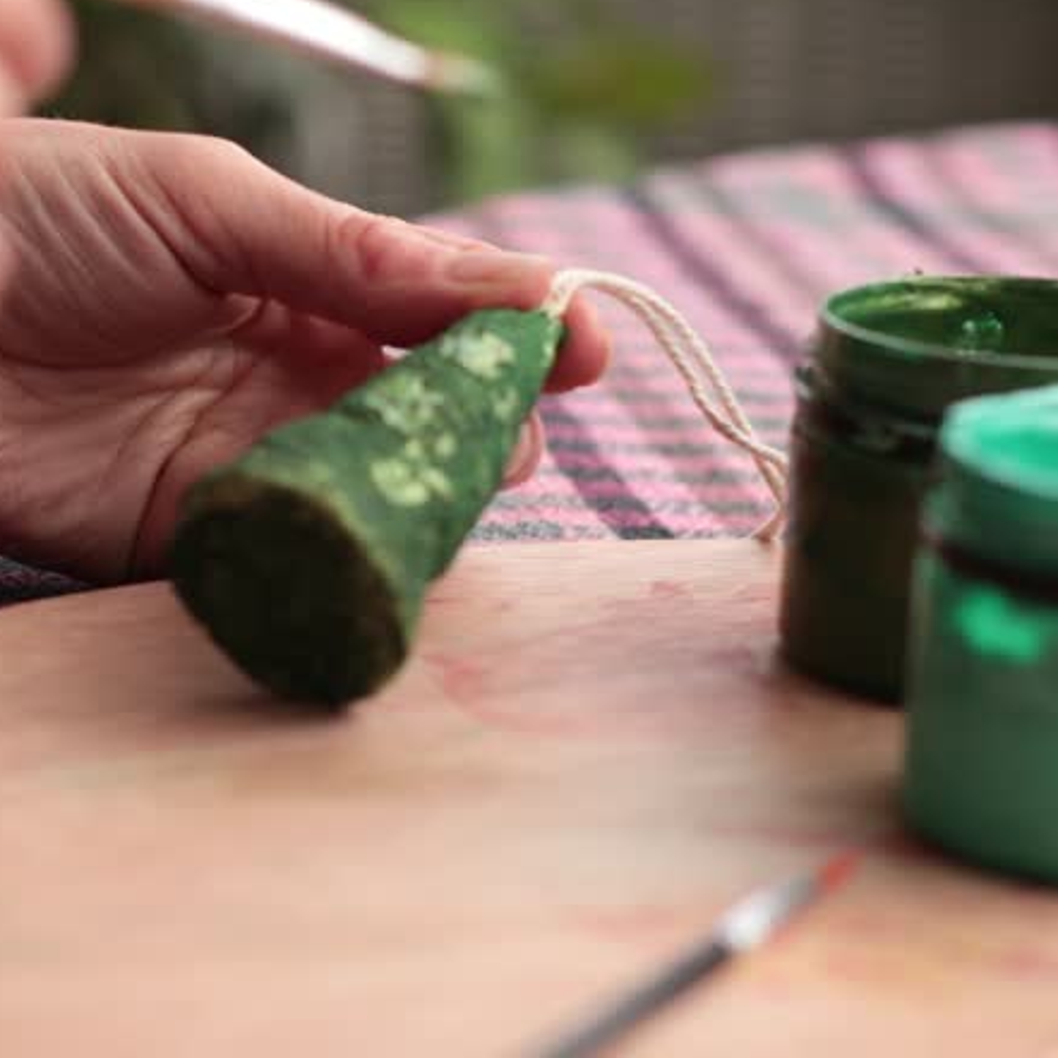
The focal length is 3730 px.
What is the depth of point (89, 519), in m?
0.570
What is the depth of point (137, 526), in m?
0.571
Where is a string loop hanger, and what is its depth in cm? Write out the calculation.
Location: (689, 370)
Edge pixels: (581, 269), (788, 505)
Size in pixels = √((788 - 581)² + (505 - 269)²) = 314 px
Real size ≈ 4.8 cm
Distance = focal length · real size / size in pixels = 3730 · 4.8 / 314 = 57.0 cm
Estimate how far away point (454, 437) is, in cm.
50.2
